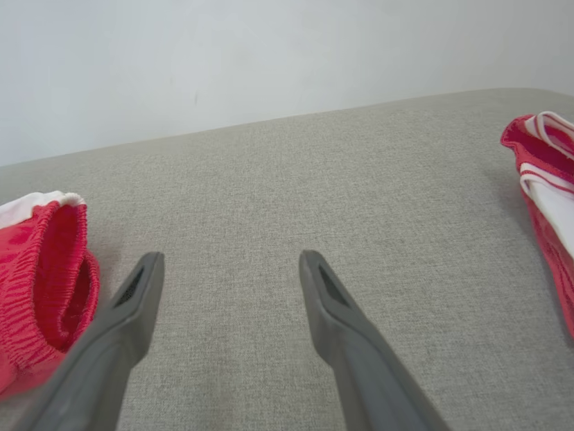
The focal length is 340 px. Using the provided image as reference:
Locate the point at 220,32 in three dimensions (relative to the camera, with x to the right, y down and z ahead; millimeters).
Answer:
(-100, -268, 516)

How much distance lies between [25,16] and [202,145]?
37.9 cm

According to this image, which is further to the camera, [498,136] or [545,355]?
[498,136]

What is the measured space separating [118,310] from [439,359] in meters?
0.152

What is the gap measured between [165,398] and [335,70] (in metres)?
0.530

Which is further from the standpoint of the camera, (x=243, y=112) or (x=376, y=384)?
(x=243, y=112)

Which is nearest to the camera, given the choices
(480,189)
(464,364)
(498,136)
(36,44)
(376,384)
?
(376,384)

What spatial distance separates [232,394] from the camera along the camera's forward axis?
15.5cm

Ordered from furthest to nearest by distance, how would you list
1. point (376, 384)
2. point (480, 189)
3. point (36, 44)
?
point (36, 44) → point (480, 189) → point (376, 384)

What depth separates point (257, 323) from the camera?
7.18 inches

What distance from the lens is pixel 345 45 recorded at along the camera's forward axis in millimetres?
542

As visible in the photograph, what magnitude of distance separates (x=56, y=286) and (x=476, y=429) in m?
0.214

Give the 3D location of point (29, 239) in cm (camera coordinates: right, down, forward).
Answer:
(-13.9, 1.2, 16.6)

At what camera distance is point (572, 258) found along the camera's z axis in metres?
0.184

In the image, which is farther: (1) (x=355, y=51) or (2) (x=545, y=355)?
(1) (x=355, y=51)

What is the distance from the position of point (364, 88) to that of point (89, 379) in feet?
1.935

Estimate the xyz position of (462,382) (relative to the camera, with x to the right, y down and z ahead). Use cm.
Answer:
(8.0, 7.7, 15.8)

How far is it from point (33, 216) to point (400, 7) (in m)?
0.540

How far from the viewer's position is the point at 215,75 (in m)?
0.548

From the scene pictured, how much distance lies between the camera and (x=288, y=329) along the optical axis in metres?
0.179

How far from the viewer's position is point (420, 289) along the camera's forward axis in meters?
0.196

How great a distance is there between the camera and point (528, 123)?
9.11 inches

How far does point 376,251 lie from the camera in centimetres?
21.8
